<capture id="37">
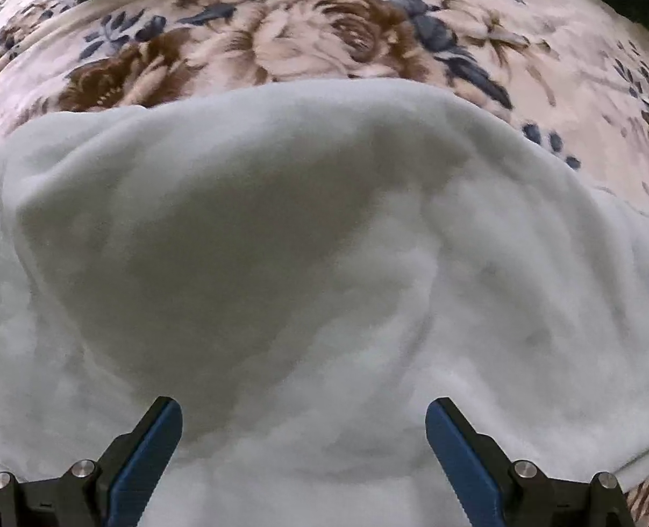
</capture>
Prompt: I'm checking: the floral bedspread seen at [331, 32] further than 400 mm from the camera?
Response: no

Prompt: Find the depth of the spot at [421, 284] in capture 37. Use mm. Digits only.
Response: 139

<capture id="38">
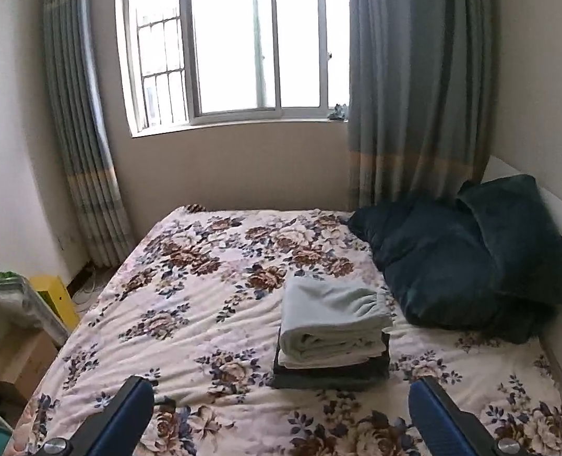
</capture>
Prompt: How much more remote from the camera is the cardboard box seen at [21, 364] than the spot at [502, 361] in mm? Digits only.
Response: 347

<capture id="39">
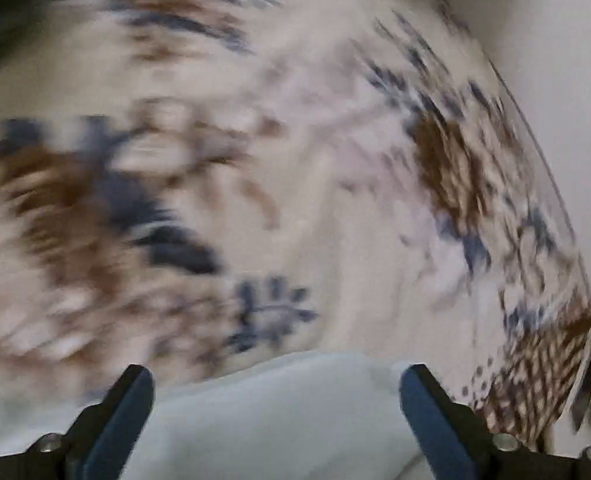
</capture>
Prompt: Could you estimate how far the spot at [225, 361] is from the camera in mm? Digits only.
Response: 201

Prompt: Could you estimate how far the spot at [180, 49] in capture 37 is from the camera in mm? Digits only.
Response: 187

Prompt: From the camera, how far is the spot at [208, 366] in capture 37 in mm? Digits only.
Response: 127

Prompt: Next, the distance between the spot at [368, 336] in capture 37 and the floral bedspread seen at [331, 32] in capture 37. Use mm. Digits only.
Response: 212

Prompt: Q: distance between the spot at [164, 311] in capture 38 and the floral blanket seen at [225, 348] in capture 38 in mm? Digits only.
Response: 316

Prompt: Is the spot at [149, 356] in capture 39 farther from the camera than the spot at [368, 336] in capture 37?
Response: yes

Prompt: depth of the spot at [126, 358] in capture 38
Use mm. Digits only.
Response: 829

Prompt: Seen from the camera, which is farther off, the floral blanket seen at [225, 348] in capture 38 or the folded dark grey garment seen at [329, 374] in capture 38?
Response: floral blanket

